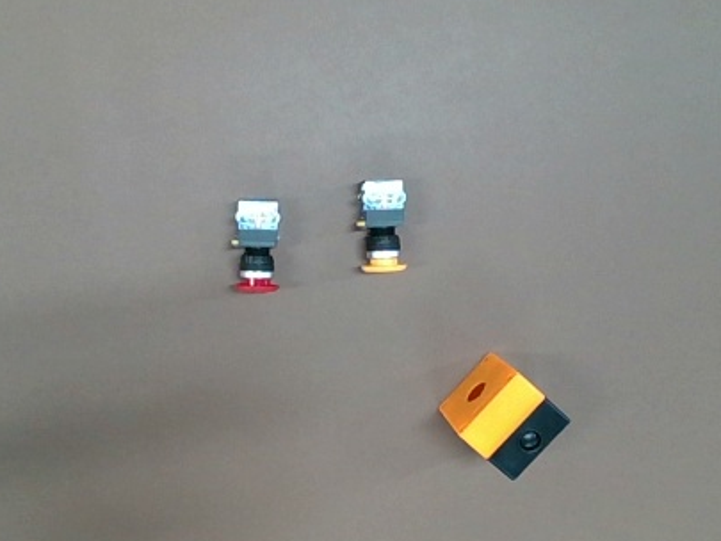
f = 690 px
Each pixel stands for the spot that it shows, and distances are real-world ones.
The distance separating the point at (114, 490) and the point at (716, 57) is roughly 655 millimetres.
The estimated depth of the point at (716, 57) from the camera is 628 millimetres.
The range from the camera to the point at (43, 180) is 566 millimetres.
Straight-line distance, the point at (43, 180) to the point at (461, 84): 361 millimetres.
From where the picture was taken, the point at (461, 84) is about 602 millimetres away.
